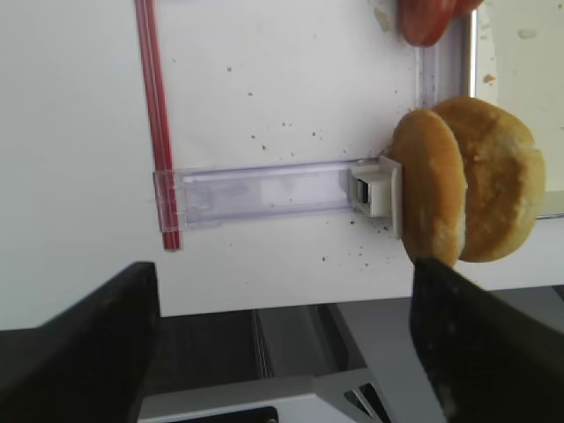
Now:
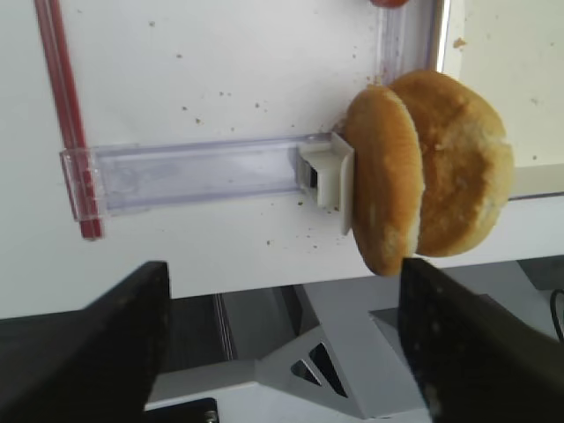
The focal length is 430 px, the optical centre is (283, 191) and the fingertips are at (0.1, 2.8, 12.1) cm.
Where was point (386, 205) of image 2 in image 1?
[434, 203]
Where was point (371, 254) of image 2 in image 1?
[422, 253]
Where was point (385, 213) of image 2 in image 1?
[434, 210]
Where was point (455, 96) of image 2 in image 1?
[487, 113]
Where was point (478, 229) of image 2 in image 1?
[519, 227]
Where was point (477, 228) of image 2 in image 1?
[518, 227]
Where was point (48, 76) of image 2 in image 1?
[147, 111]
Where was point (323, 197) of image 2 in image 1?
[376, 207]
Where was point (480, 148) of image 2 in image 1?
[513, 154]
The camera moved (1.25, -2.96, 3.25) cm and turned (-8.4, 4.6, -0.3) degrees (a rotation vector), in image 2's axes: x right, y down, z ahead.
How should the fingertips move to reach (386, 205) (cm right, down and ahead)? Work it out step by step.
In image 1: (434, 203)
Lens distortion: small
Without the rotation = (434, 203) rotated by (8.4, -4.6, 0.3) degrees = (397, 141)
Shift in y = 141 - 205 = -64 px
Pixels from centre = 141 - 191 = -50 px
Depth = (focal length * move down - pixels from centre * move ahead) / shift = (430 * (-2.96) - (-50) * 3.25) / (-64) = (-1272.8 - (-162.5)) / (-64) = -1110.3 / (-64) = 17.3 cm
Right of the camera = (x - centre x) * depth / focal length = (386 - 283) * 17.3 / 430 = 4.1 cm
Down from the camera = (y - centre y) * depth / focal length = (205 - 191) * 17.3 / 430 = 0.6 cm
Offset = (right, down, depth) - fingertips = (4.1, 0.6, 17.3) - (0.1, 2.8, 12.1) = (4.0, -2.2, 5.2) cm
If I closed now, would that point be between the fingertips? no
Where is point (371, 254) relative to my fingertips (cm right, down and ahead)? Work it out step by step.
In image 1: (422, 253)
Lens distortion: small
Without the rotation = (422, 253) rotated by (8.4, -4.6, 0.3) degrees = (383, 189)
Shift in y = 189 - 254 = -65 px
Pixels from centre = 189 - 191 = -2 px
Depth = (focal length * move down - pixels from centre * move ahead) / shift = (430 * (-2.96) - (-2) * 3.25) / (-65) = (-1272.8 - (-6.5)) / (-65) = -1266.3 / (-65) = 19.5 cm
Right of the camera = (x - centre x) * depth / focal length = (371 - 283) * 19.5 / 430 = 4.0 cm
Down from the camera = (y - centre y) * depth / focal length = (254 - 191) * 19.5 / 430 = 2.9 cm
Offset = (right, down, depth) - fingertips = (4.0, 2.9, 19.5) - (0.1, 2.8, 12.1) = (3.9, 0.1, 7.4) cm
If I closed now, would that point be between the fingertips? no
